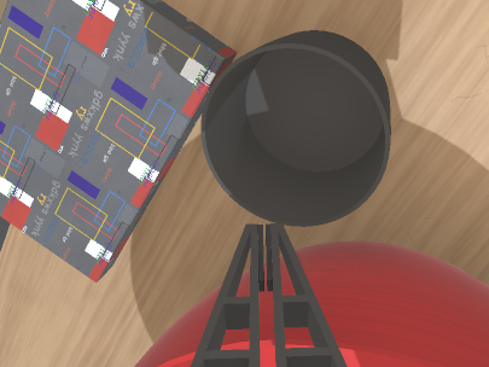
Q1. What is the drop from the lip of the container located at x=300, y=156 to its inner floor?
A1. 4.6 cm.

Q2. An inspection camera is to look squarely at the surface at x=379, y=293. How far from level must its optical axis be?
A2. 6 degrees.

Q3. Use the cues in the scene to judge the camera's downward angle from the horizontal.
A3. 60 degrees.

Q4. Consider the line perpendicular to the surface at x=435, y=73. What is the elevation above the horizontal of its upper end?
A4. 90 degrees.

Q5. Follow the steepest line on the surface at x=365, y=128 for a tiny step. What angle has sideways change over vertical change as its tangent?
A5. 90 degrees.

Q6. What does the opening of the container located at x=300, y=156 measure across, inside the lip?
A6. 6.5 cm.

